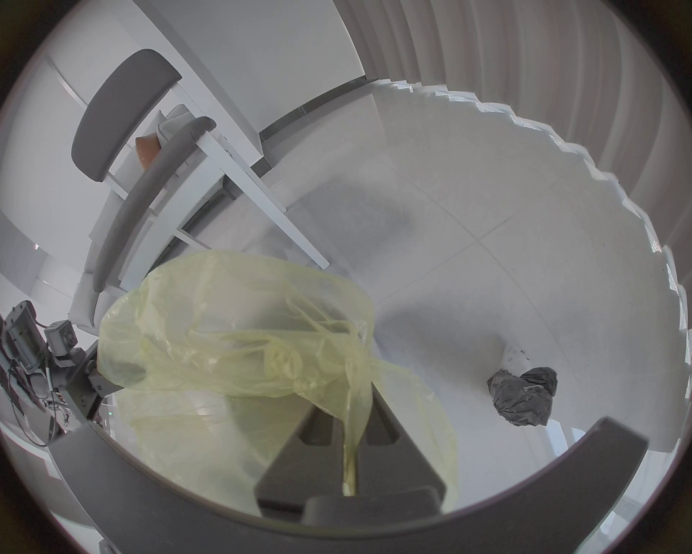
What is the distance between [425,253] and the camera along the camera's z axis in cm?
44.5

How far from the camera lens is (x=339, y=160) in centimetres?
76.1

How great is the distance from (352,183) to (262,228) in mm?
422

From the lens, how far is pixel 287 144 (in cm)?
111.4

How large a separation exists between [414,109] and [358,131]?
1.123 feet

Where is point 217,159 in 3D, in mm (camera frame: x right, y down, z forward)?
(-196, -181, 221)

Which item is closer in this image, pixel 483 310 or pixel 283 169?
pixel 483 310

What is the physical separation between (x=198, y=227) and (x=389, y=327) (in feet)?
4.941

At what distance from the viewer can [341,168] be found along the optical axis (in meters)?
0.725

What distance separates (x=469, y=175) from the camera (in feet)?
1.584

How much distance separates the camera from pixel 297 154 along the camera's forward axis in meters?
0.957

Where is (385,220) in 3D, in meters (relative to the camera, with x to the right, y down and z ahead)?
(0.118, -0.167, 0.530)

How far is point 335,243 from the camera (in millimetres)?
563

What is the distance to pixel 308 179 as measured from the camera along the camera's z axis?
78.2 centimetres

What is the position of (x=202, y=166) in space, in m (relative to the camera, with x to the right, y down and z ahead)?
(-0.219, -0.169, 0.215)

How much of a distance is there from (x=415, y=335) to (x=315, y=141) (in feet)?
3.792

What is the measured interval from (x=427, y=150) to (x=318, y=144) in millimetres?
640

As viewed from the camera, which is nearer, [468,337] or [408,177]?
[468,337]

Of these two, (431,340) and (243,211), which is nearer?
(431,340)

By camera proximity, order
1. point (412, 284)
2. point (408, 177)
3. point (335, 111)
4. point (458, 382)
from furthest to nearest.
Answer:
1. point (335, 111)
2. point (408, 177)
3. point (412, 284)
4. point (458, 382)

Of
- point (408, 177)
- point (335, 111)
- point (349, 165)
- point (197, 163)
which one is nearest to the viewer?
point (197, 163)

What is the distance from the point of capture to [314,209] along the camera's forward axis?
672 mm

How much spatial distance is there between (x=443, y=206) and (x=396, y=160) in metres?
0.296
